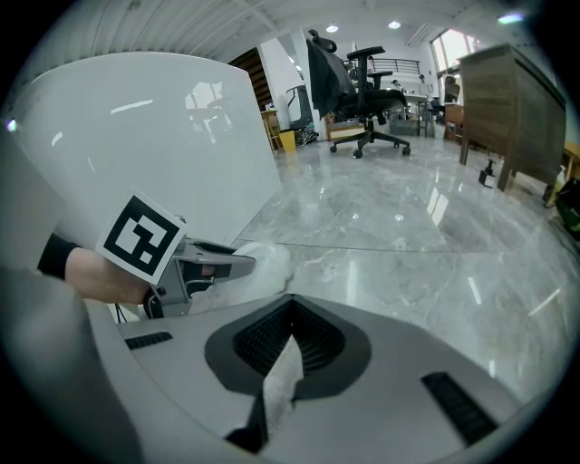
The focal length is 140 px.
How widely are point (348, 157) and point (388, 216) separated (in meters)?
0.779

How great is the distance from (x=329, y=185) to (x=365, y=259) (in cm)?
40.0

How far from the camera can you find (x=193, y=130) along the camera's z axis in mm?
251

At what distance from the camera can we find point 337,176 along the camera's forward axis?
62.6 cm

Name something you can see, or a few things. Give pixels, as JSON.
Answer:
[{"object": "tub wall", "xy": [136, 136]}]

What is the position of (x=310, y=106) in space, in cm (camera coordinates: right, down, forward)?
(43.2, -273.3, 242.0)

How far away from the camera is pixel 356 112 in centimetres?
79.5

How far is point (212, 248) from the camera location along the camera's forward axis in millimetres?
204

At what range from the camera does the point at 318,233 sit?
1.124ft

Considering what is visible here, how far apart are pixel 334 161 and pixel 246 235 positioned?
79.4 centimetres

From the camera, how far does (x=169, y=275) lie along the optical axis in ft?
0.338

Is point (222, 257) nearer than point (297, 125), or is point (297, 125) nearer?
point (222, 257)

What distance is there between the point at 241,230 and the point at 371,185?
51.4 centimetres

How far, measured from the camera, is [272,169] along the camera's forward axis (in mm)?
602

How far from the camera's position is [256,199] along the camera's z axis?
51.0cm

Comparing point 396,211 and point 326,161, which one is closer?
point 396,211

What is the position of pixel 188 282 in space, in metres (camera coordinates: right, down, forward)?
(-0.118, 0.060, 0.130)

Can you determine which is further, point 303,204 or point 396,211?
point 303,204
